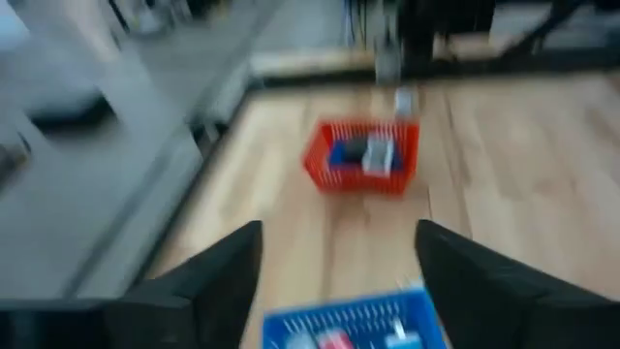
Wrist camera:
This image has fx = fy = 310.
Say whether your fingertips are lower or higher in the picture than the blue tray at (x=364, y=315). The fingertips are higher in the picture.
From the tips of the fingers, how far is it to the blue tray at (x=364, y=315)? Close to 22 cm.
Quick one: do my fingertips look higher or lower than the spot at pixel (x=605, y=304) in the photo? In the photo, the fingertips appear higher than the spot at pixel (x=605, y=304).
